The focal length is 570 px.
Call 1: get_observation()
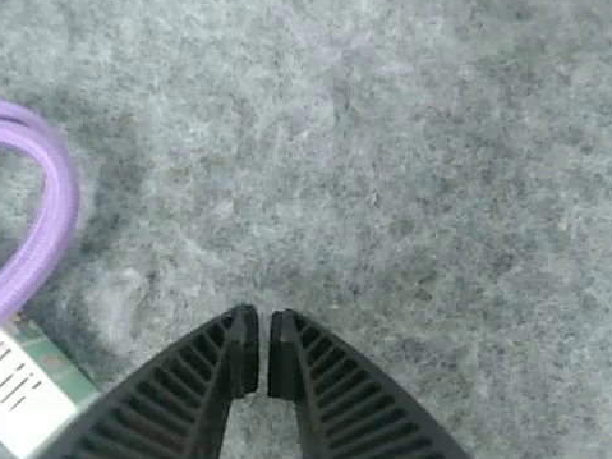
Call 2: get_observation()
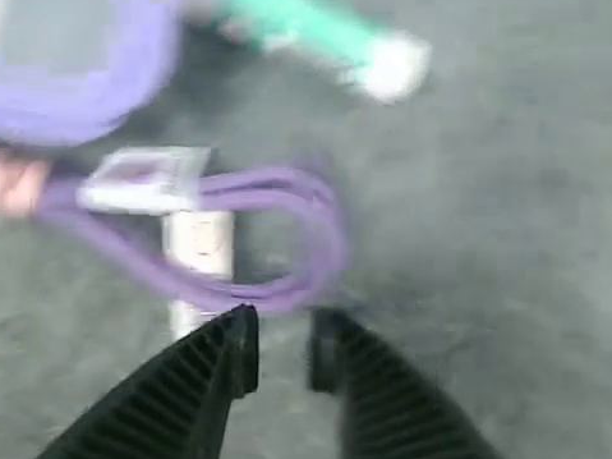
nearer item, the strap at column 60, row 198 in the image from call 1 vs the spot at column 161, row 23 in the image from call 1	The strap at column 60, row 198 in the image from call 1
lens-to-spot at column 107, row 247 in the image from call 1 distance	0.139m
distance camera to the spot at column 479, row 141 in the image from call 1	0.149m
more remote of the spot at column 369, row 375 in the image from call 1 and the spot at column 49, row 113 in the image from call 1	The spot at column 49, row 113 in the image from call 1
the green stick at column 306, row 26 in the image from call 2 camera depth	0.176m
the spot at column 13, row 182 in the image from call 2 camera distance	0.168m
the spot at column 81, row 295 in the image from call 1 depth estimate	0.137m
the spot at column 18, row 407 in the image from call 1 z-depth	0.122m
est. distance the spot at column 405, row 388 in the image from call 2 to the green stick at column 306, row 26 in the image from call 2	0.118m
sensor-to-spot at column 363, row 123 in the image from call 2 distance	0.200m
